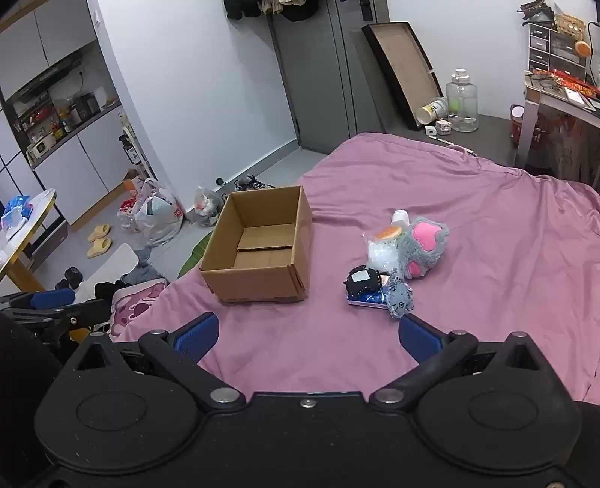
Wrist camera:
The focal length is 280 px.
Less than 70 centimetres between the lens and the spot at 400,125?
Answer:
No.
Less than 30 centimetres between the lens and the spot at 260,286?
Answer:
No.
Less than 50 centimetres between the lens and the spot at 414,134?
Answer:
No.
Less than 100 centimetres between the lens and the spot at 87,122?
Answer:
No.
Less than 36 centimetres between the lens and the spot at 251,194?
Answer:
No.
